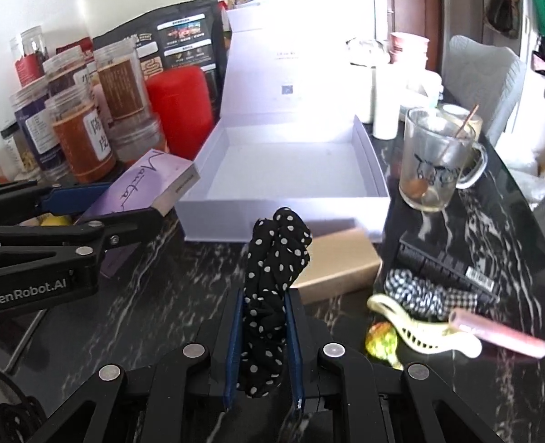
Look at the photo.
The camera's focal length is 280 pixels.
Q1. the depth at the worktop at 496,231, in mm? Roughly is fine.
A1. The depth of the worktop at 496,231 is 274 mm.

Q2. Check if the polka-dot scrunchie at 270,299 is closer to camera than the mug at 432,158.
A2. yes

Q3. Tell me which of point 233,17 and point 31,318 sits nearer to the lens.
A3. Between point 233,17 and point 31,318, the one more in the foreground is point 31,318.

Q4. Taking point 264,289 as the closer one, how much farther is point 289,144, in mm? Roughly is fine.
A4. Point 289,144 sits deeper in the scene than point 264,289, by 334 mm.

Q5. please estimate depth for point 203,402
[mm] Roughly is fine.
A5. Looking through the camera, point 203,402 is about 62 mm away.

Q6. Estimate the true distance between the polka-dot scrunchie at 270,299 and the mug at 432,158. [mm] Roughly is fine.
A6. The real-world distance between the polka-dot scrunchie at 270,299 and the mug at 432,158 is approximately 246 mm.

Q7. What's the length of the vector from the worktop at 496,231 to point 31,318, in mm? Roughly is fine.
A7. The real-world distance between the worktop at 496,231 and point 31,318 is approximately 589 mm.

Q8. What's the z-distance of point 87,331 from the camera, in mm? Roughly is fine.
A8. Point 87,331 lies at roughly 228 mm from the camera.

